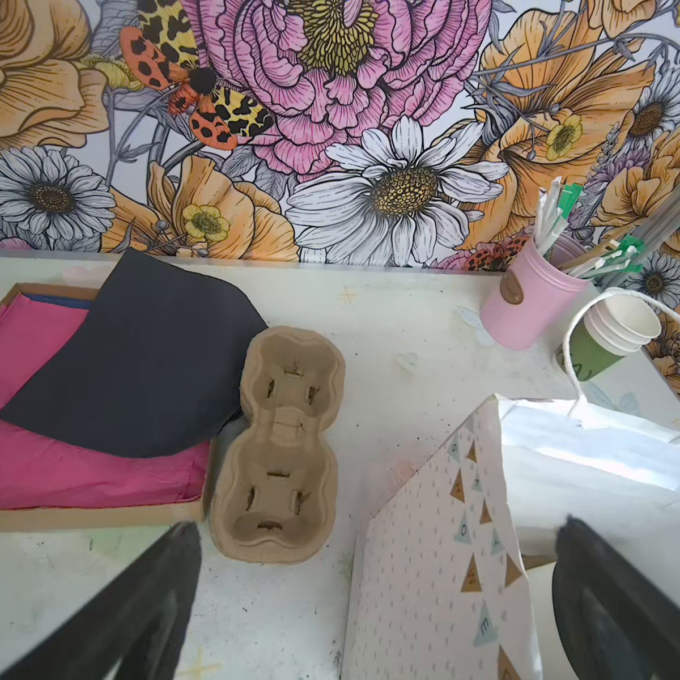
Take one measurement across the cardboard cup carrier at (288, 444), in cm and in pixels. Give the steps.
True size ≈ 21.5 cm
Edge pixels: (257, 562), (318, 334)
Apparent size = √((318 − 257)² + (562 − 334)²) = 236 px
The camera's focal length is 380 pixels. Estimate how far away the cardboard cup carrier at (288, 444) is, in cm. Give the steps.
Distance from the camera = focal length × true size / apparent size = 380 × 21.5 / 236 = 34.6 cm
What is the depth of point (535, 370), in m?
0.623
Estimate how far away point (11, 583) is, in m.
0.296
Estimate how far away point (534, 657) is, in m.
0.136
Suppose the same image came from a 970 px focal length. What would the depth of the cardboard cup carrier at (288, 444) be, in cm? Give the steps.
Distance from the camera = focal length × true size / apparent size = 970 × 21.5 / 236 = 88.4 cm
